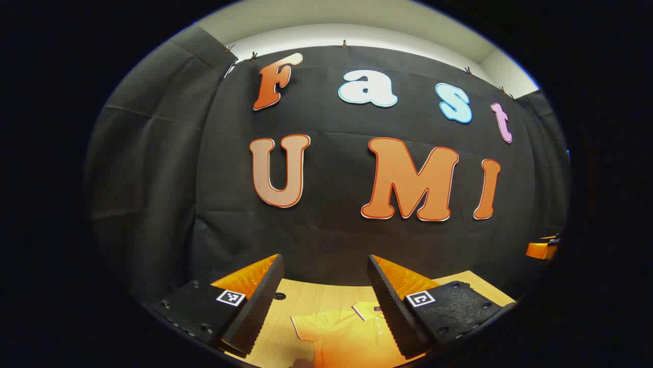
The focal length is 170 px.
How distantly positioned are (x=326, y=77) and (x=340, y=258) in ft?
2.90

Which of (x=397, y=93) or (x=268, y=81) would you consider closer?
(x=397, y=93)

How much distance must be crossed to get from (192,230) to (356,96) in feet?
3.23

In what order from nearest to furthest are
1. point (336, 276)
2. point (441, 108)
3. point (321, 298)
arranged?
point (441, 108), point (321, 298), point (336, 276)

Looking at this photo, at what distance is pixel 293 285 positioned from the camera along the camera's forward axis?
626 mm

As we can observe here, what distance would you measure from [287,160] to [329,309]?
2.264 ft

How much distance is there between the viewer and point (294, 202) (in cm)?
63.1

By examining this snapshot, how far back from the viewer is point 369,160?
0.55m

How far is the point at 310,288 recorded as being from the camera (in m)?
0.62

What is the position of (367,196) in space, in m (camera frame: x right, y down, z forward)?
(0.142, 0.030, 0.571)

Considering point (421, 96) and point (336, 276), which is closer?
point (421, 96)

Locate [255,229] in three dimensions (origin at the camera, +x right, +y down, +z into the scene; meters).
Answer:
(-0.339, 0.216, 0.700)

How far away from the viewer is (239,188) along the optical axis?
0.67 m

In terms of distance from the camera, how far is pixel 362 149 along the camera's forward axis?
55.3 centimetres

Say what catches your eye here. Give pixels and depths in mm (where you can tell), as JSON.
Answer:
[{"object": "wooden table", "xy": [306, 296], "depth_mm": 552}, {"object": "yellow shirt", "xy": [347, 332]}]

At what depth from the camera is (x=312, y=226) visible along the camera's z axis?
63.0 centimetres

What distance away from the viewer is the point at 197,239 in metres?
0.57

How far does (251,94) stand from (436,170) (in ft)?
2.99
